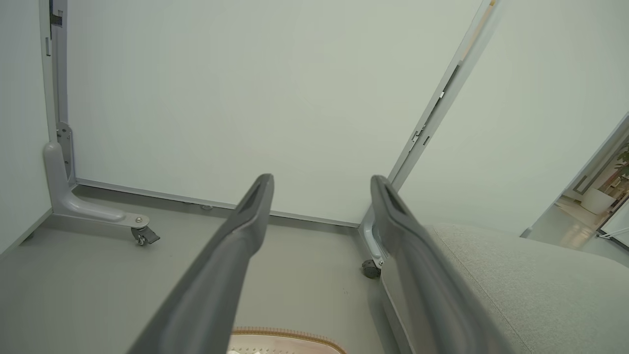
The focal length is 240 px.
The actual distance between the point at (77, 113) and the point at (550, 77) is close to 1423 millimetres.
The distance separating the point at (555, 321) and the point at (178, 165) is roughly 906 millimetres.
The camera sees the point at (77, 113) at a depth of 559 millimetres.
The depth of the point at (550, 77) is 792 millimetres.
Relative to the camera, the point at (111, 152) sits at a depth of 622 millimetres.
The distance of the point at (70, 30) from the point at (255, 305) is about 753 millimetres.
